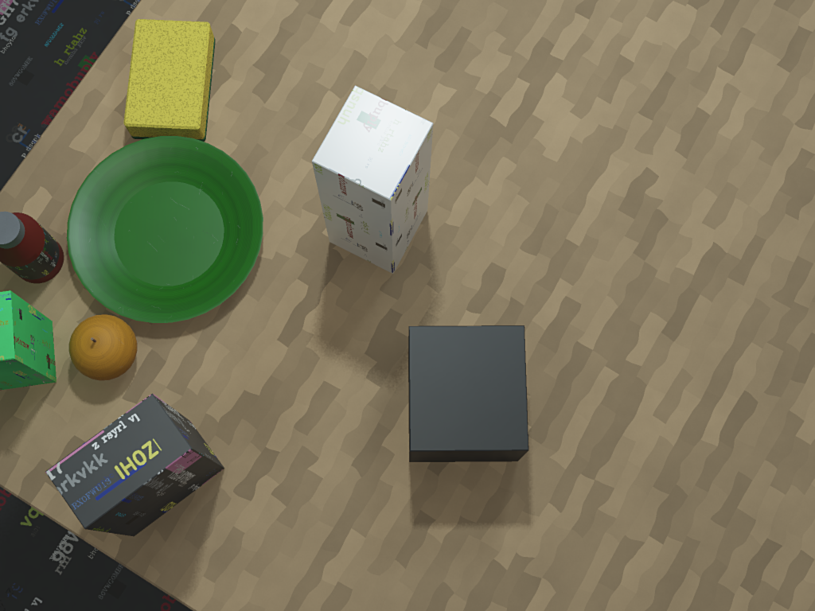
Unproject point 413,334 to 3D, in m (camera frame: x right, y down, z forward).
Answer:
(0.005, 0.025, 0.947)

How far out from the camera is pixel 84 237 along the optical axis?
1046 millimetres

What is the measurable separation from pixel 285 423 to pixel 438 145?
0.309 metres

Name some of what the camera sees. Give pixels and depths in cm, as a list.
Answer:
- box [134, 469]: 85.0 cm

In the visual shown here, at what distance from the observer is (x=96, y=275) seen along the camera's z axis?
3.401 feet

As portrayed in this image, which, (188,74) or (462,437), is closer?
(462,437)

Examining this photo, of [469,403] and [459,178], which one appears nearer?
[469,403]

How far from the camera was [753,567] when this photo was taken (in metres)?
0.991

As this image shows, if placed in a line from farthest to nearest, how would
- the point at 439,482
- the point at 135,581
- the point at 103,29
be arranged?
1. the point at 103,29
2. the point at 135,581
3. the point at 439,482

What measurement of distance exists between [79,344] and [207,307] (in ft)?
0.388

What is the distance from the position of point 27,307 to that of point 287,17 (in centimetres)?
39.1

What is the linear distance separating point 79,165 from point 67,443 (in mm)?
272

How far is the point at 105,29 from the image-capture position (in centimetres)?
211.9

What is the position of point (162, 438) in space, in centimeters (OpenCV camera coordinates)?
(-18.9, 10.3, 85.6)

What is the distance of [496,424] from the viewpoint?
92.8cm

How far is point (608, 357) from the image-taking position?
40.80 inches

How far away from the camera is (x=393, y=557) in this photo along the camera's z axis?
3.255ft

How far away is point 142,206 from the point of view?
41.95 inches
